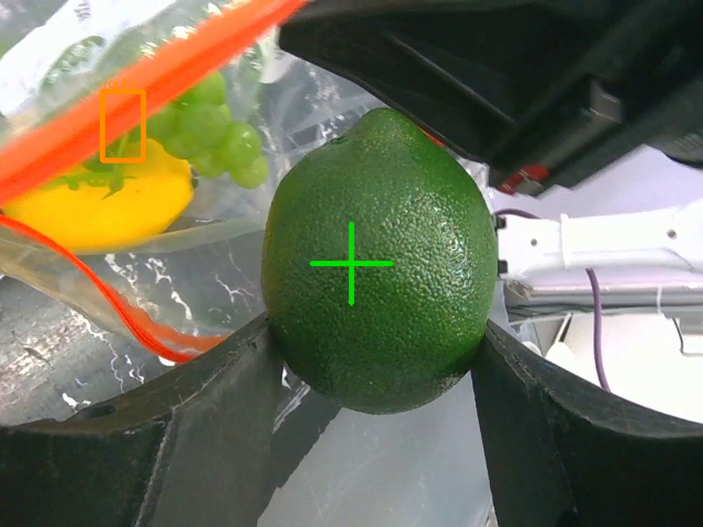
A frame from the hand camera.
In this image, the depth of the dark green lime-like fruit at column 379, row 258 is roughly 107mm.
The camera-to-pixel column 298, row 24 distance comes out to 140mm.
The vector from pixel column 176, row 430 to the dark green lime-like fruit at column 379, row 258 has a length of 55mm.
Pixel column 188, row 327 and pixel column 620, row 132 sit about 341mm from each other.
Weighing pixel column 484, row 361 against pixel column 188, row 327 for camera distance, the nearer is pixel column 484, row 361.
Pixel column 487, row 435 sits 115mm from the camera.
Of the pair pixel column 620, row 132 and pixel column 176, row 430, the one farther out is pixel column 620, row 132.
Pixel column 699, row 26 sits 104mm from the camera.
